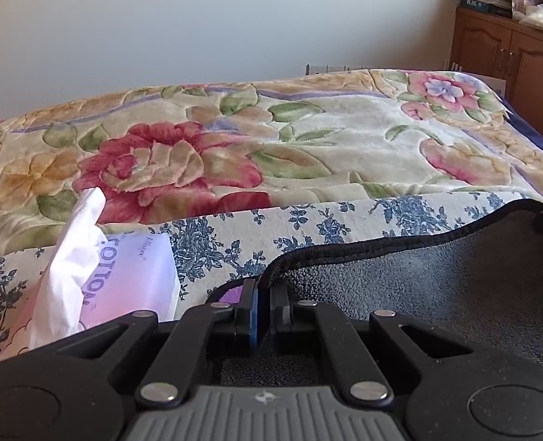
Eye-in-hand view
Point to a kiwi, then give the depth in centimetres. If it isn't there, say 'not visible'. not visible
Find the blue-flowered sheet. Give the pixel, then the depth in centimetres. If it isn't there, say 'not visible'. <310, 218>, 33.0 cm
Point to the floral blanket. If it isn't there, say 'not visible'. <214, 156>
Estimate the distance from the camera to the point at <224, 137>. 50.7 cm.
the depth at the towel at <444, 295>? If it isn't there, say 'not visible'. 18.3 cm.
how far away is the tissue box at <130, 280> from the point at <484, 23>
If it isn't there, say 'not visible'. 160.8 cm.
closest to cam between the point at <84, 57> and the point at <334, 66>? The point at <84, 57>.
